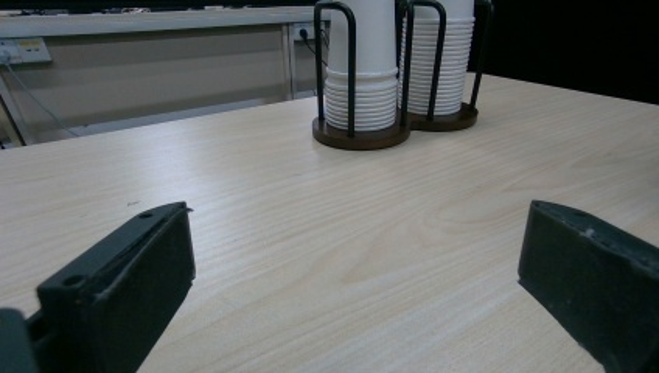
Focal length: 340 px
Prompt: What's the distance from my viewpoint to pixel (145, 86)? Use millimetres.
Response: Roughly 1470 millimetres.

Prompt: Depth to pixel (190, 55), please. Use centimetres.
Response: It's 150.4 centimetres away.

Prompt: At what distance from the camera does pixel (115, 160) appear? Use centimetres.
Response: It's about 32.4 centimetres away.

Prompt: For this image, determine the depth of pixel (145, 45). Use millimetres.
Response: Estimated at 1401 millimetres.

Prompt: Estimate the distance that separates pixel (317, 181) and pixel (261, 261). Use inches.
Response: 4.0 inches or so.

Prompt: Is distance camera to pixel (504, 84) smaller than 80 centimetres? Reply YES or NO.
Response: YES

